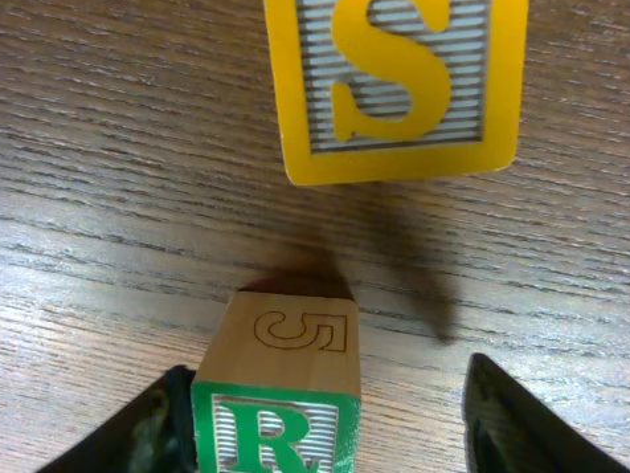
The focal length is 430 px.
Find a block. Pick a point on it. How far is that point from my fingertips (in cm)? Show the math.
Where the fingertips would meet: pixel (314, 387), depth ~ 9.5 cm
Block: pixel (278, 382), depth ~ 7.6 cm
Ahead = object depth - fingertip depth = 7.6 - 9.5 = -1.9 cm
Right of the fingertips ~ -0.6 cm
Down from the fingertips ~ -0.8 cm
Distance = sqrt(ahead**2 + right**2 + down**2) = sqrt((-1.9)**2 + (-0.6)**2 + (-0.8)**2) = 2.1 cm
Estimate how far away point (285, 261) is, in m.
0.099
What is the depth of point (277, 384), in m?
0.075
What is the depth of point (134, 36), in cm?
8.2
